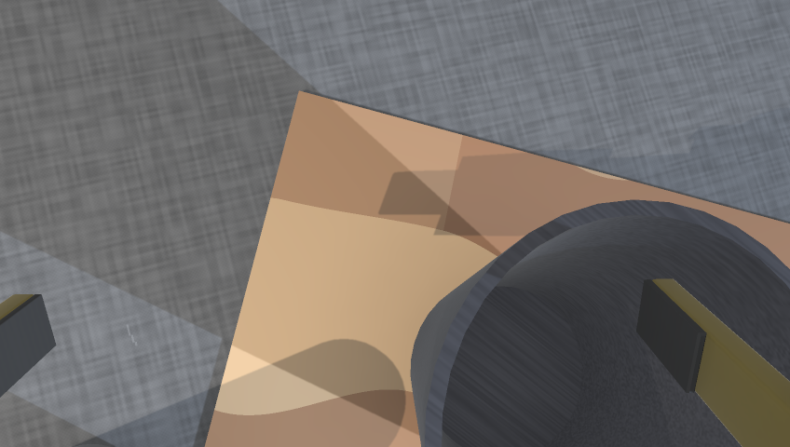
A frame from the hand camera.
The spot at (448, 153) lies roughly 10.2 centimetres from the fingertips.
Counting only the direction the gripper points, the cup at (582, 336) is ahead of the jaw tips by 6.7 centimetres.
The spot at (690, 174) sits 20.1 centimetres from the camera.
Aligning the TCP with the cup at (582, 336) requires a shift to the right.
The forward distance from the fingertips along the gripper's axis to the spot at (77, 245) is 6.8 centimetres.
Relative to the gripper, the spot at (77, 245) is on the left.
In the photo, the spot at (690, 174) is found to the right of the gripper.
